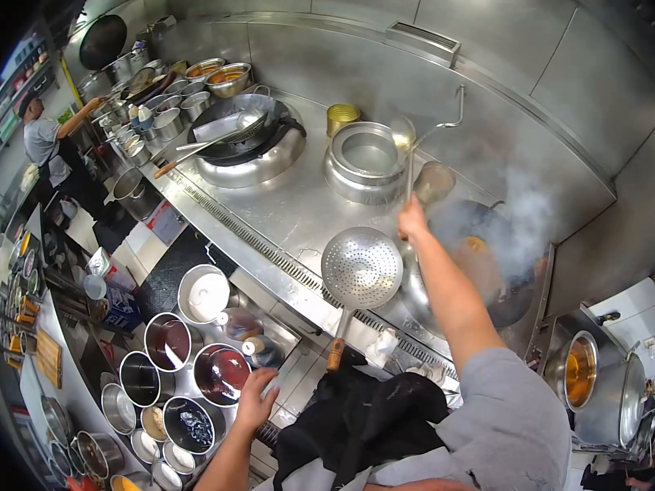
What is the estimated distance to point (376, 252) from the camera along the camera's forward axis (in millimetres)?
813

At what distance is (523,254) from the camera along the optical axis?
648 mm

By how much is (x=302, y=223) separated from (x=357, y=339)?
475 mm

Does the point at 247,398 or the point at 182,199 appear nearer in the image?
the point at 247,398

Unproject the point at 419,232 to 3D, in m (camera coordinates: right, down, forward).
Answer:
(0.202, -0.029, 0.527)

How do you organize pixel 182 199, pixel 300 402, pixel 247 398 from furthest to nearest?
pixel 300 402, pixel 182 199, pixel 247 398

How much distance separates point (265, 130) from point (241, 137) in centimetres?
17.5

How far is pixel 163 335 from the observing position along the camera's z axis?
65.2cm

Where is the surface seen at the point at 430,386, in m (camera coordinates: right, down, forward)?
(0.181, 0.256, 0.375)

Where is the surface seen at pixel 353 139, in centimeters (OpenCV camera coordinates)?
(10.4, -44.4, 98.4)

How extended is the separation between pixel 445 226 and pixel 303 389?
1.190 meters

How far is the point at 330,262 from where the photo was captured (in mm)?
795

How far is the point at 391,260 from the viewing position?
79.8 cm

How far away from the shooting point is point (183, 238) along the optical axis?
5.682 ft

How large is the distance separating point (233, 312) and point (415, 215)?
493 millimetres

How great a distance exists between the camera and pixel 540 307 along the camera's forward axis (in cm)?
75.1

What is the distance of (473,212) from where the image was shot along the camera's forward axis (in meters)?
0.778

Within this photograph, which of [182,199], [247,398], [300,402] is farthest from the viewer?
[300,402]

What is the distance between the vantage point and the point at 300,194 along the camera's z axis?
99.7 cm

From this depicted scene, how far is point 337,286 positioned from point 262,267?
247mm

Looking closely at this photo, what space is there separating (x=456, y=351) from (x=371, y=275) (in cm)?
48.0

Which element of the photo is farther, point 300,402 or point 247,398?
point 300,402
